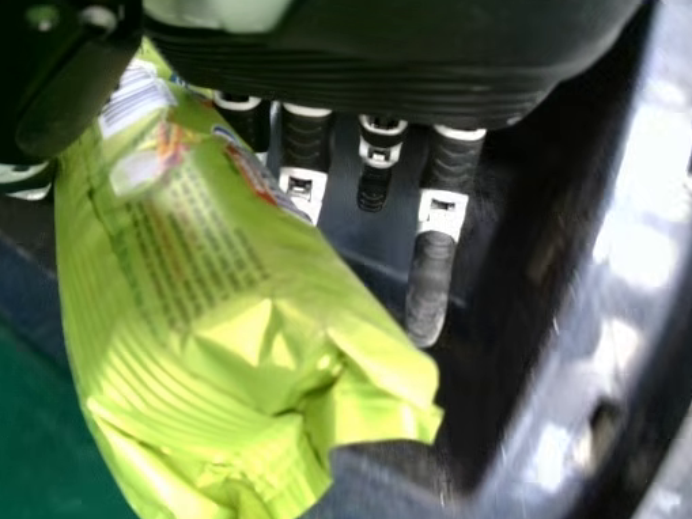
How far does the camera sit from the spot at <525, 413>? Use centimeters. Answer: approximately 16 cm
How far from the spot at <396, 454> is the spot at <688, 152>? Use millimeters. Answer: approximately 147 mm
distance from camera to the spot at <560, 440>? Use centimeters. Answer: approximately 15 cm
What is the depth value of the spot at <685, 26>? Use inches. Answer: approximately 5 in
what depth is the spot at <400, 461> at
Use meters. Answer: approximately 0.18 m
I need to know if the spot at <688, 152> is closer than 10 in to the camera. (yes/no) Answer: yes
